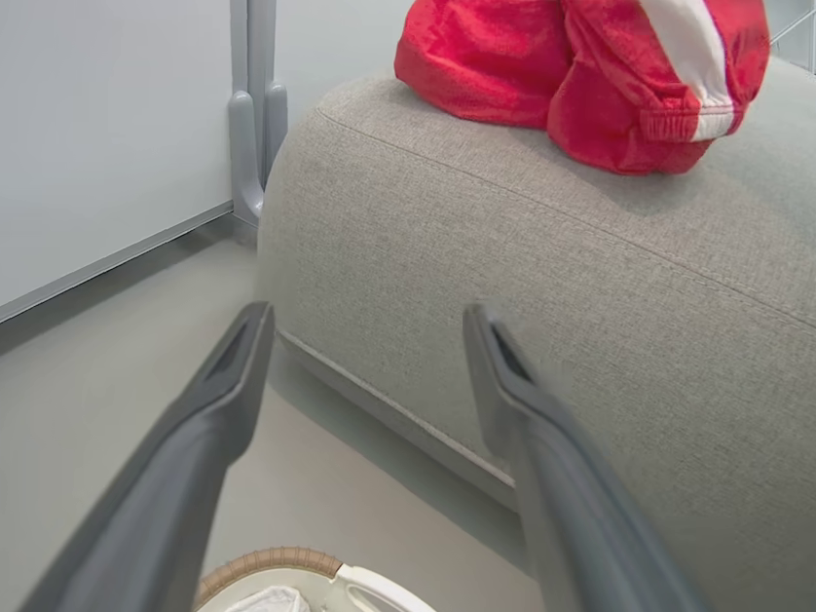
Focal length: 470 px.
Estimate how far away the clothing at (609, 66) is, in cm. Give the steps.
Actual span ≈ 23.1 cm
Edges: (394, 66), (766, 66)
Span in pixels = 766 - 394 = 372 px
Depth = focal length * actual span / span in pixels = 470 * 23.1 / 372 = 29.2 cm
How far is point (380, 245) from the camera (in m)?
0.35
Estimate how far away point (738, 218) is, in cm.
28.4
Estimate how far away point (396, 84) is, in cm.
39.0
